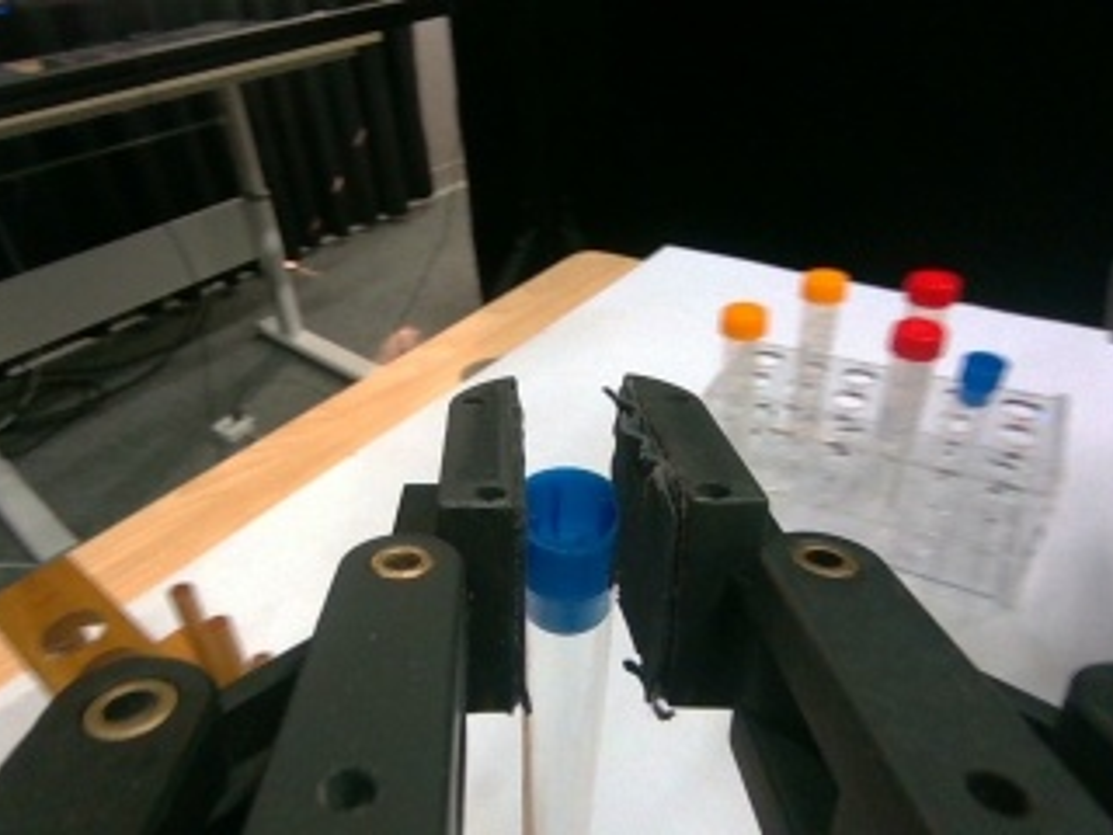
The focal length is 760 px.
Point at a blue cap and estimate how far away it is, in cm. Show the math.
Position in the image: (572, 495)
Endpoints: (572, 467), (572, 631)
Apparent size = 631 − 467 = 164 px
True size ≈ 2.1 cm
Distance = focal length × true size ÷ apparent size = 760 × 2.1 ÷ 164 = 9.7 cm
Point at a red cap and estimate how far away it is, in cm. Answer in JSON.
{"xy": [919, 332], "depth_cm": 31.2}
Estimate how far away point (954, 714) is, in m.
0.051
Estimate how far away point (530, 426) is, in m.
0.504
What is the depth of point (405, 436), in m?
0.507
